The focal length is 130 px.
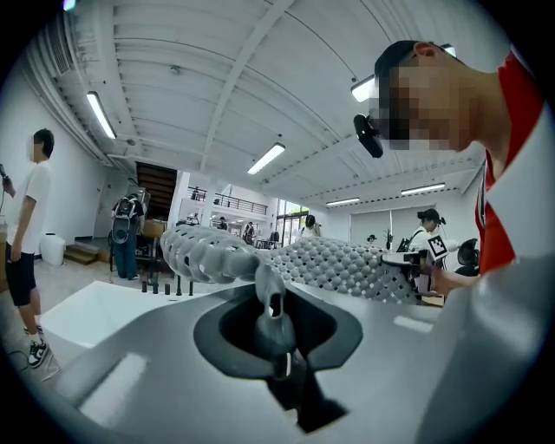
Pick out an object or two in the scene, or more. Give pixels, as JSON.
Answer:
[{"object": "bystander", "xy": [30, 235]}]

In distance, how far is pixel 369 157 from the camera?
10.357 ft
